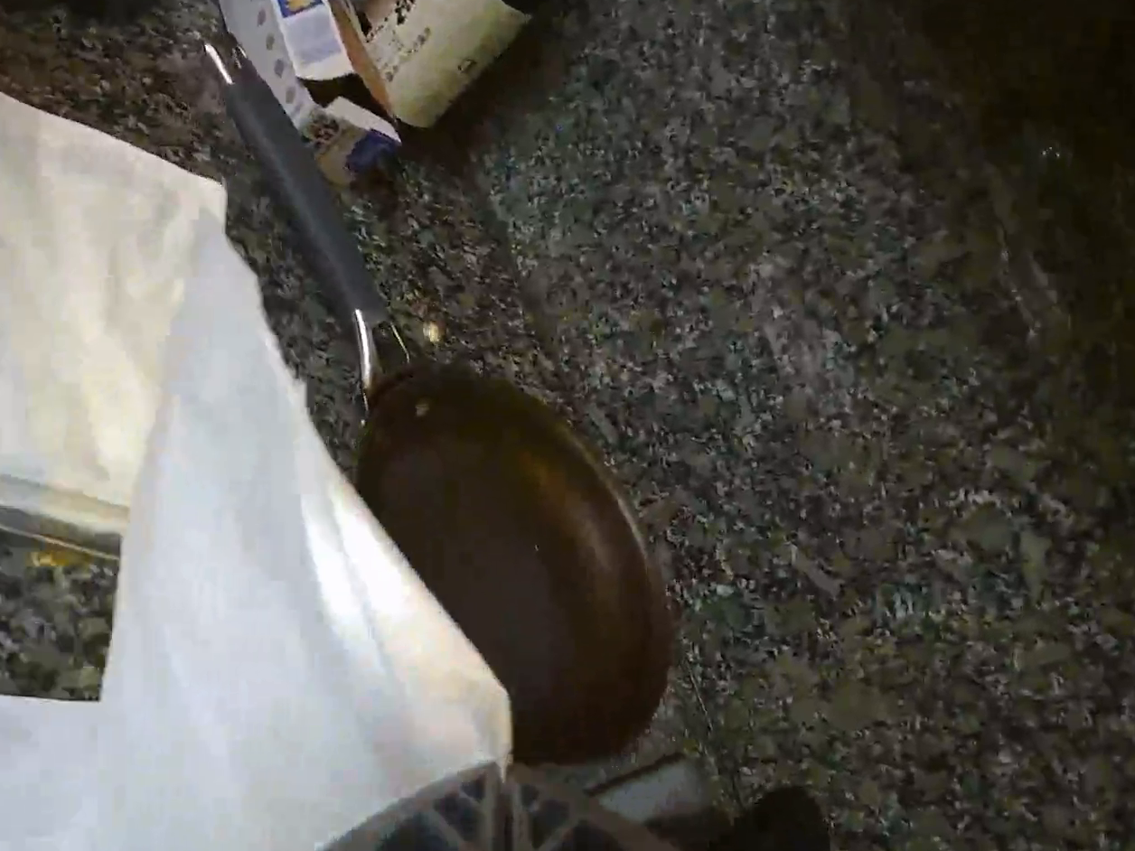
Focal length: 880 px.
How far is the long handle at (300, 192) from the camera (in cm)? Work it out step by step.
True span ≈ 15.5 cm
Opposite edges: (228, 46), (374, 341)
Apparent span = sqrt((374 - 228)^2 + (341 - 46)^2) = 329 px
Distance = focal length * true span / apparent span = 880 * 15.5 / 329 = 41.5 cm
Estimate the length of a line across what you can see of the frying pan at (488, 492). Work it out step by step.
True span ≈ 38.3 cm
Opposite edges: (228, 52), (636, 736)
Apparent span = sqrt((636 - 228)^2 + (736 - 52)^2) = 796 px
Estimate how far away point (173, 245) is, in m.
0.356
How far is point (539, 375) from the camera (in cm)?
58.1
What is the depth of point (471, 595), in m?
0.436
